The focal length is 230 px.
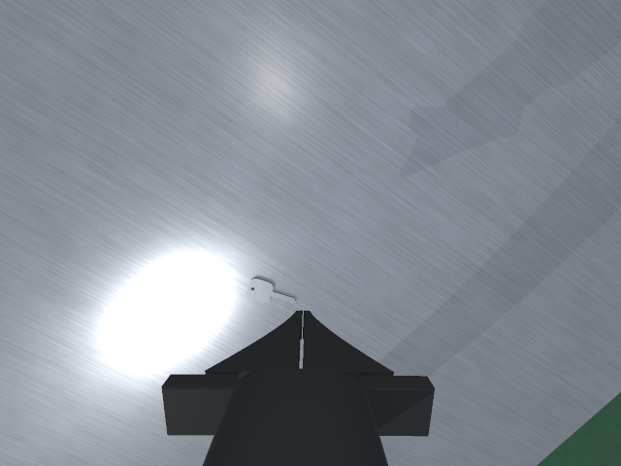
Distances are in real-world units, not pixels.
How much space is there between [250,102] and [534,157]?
291 mm

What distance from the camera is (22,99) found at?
0.717 ft

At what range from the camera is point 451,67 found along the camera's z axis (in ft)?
0.709

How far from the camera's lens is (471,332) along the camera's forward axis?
0.278 m

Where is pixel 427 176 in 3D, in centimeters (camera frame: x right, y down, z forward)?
(12.1, -5.9, 23.8)

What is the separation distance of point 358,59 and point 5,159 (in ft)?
1.190

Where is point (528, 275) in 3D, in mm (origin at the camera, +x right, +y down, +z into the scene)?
(250, 48, 263)

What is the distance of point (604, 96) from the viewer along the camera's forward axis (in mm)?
223

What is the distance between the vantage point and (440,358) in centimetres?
28.6

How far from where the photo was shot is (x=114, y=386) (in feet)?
0.954

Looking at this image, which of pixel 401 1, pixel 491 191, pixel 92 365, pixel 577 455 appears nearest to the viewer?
pixel 401 1

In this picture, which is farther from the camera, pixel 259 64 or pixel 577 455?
pixel 577 455

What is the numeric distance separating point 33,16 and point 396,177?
36.4 cm

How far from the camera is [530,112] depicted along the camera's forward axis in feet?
0.738

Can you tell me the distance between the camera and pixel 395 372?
11.41 inches

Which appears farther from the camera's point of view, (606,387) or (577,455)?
(577,455)

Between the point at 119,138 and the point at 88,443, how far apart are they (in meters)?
0.403
